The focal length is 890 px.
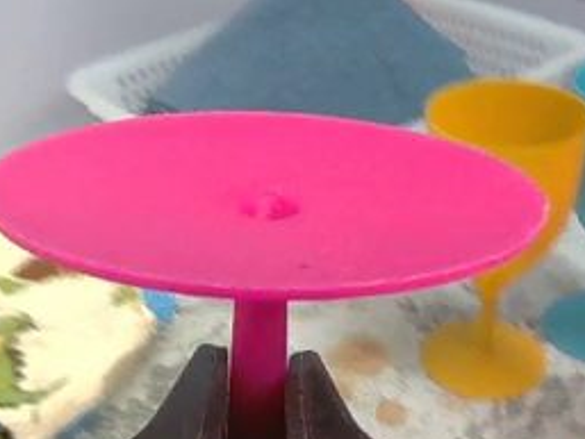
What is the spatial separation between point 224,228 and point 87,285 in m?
0.461

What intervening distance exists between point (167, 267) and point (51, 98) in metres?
0.695

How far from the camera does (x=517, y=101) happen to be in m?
0.489

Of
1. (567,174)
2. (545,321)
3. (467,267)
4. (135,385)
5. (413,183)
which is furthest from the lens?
(545,321)

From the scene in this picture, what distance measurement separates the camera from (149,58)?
722mm

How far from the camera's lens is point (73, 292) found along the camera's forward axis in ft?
1.796

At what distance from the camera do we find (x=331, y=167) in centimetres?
13.3

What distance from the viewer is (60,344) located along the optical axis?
1.570 feet

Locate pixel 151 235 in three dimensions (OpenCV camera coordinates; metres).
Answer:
(-0.017, 0.002, 0.109)

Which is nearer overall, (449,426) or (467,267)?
(467,267)

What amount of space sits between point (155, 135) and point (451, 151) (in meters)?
0.047

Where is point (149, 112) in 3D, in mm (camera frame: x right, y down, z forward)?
(-113, -83, 696)

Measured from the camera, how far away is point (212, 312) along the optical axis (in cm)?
59.1

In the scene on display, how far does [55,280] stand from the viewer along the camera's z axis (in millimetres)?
567

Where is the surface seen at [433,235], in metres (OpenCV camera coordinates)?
(0.018, 0.002, 0.112)

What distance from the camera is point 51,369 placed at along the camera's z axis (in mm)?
461

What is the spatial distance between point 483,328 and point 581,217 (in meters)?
0.089

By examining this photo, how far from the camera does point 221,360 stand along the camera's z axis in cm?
13.9

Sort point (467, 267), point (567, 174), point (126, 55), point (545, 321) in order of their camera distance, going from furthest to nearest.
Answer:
point (126, 55) > point (545, 321) > point (567, 174) > point (467, 267)

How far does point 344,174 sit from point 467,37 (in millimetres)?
682

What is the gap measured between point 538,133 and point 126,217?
1.333 feet

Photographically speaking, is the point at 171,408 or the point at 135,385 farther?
the point at 135,385

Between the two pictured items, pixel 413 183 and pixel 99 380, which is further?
pixel 99 380
